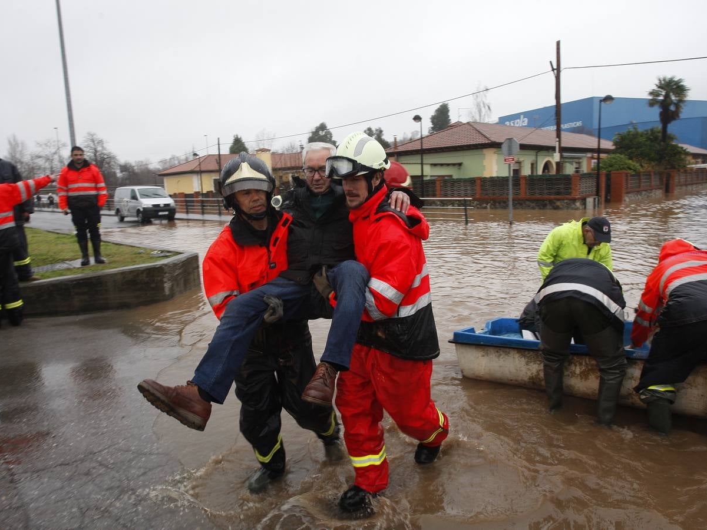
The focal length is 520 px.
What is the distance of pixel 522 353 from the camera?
174 inches

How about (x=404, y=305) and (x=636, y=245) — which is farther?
(x=636, y=245)

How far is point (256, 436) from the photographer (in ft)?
10.2

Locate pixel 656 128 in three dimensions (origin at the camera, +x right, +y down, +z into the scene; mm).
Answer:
(21831, -9869, 37864)

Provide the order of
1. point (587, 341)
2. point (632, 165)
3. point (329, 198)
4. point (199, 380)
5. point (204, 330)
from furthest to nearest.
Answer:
point (632, 165) > point (204, 330) > point (587, 341) > point (329, 198) > point (199, 380)

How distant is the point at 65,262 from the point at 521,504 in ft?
27.8

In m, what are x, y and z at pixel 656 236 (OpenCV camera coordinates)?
(8.12, -0.77, 14.11)

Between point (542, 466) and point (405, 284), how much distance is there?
171cm

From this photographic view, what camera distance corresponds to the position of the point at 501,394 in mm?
4514

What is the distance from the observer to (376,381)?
2946 millimetres

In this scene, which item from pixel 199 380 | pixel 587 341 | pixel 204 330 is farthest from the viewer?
pixel 204 330

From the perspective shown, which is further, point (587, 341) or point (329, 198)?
point (587, 341)

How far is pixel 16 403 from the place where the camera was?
14.3 ft

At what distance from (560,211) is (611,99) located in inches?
345

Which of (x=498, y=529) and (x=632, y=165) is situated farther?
(x=632, y=165)

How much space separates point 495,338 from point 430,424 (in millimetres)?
1598

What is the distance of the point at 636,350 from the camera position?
4.04 m

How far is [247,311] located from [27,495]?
180cm

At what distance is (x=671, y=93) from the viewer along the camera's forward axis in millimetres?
36083

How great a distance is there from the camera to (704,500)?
3.02m

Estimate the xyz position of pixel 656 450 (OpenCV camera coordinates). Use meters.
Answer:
(2.05, 1.26, 3.56)

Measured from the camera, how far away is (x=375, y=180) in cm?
297

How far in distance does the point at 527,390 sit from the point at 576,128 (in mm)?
70377
